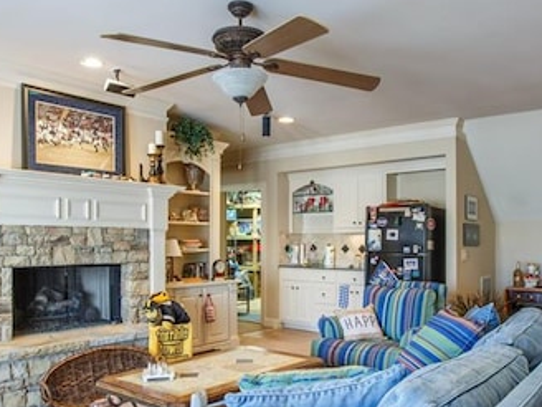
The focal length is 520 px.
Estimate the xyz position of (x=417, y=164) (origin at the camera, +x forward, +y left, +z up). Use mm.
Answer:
(6112, -1726, 441)

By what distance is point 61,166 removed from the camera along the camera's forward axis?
433 centimetres

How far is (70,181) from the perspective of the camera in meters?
4.22

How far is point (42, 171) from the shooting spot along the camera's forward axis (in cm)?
420

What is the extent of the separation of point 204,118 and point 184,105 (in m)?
0.50

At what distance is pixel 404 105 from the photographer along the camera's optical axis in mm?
4956

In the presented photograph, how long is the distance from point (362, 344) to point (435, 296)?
86 centimetres

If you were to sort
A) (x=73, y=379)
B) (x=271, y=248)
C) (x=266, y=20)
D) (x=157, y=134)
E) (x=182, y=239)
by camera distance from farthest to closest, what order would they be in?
1. (x=271, y=248)
2. (x=182, y=239)
3. (x=157, y=134)
4. (x=73, y=379)
5. (x=266, y=20)

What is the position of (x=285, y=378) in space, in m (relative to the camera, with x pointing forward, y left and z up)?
(1.69, -0.05, -0.59)

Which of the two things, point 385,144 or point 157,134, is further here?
point 385,144

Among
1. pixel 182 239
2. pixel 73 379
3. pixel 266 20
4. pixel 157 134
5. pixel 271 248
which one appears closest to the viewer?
pixel 266 20

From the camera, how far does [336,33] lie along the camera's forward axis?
3.32m

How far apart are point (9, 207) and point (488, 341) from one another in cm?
343

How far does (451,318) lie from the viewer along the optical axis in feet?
9.17

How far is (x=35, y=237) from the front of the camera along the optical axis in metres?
4.10

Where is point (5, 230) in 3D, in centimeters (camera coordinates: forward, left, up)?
(395, 197, -22)

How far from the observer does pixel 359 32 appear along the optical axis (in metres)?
3.29

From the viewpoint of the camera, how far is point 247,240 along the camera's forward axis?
31.7 feet

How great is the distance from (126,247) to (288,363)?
85.3 inches

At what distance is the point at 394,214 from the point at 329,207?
50.1 inches

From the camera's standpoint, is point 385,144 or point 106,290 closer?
point 106,290

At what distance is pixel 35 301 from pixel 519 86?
4.50 m

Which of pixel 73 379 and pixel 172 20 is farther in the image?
pixel 73 379
